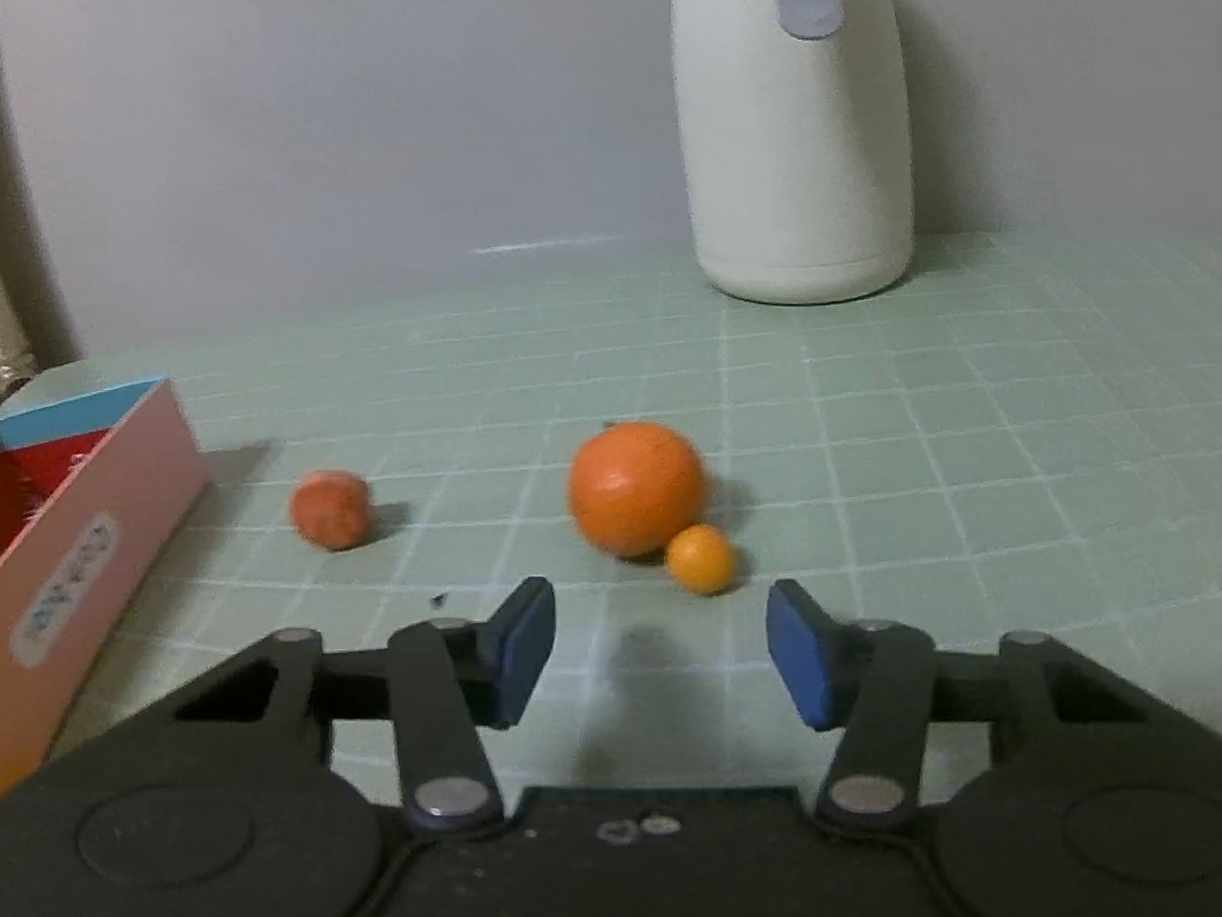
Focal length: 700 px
Judging by the image, how wide do you think the small fruit at 703,563 is? Roughly is fine. -> 2 centimeters.
How wide is the orange at 634,483, for grasping purposes? Roughly is fine. -> 4 centimeters.
Depth to the small fruit at 703,563, please. Roughly is fine. -> 19 centimeters.
